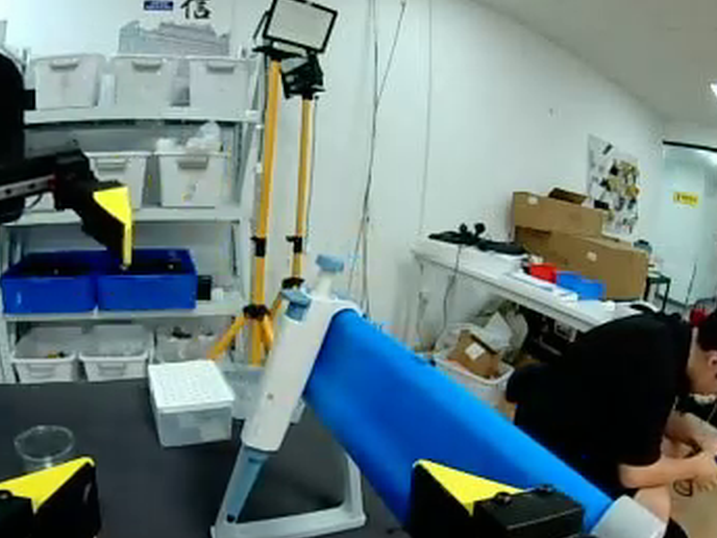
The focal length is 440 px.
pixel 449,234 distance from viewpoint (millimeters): 2481
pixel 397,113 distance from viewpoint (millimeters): 2695
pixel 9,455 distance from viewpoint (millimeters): 392
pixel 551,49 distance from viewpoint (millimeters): 3283
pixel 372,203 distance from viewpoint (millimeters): 2727
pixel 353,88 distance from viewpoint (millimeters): 2511
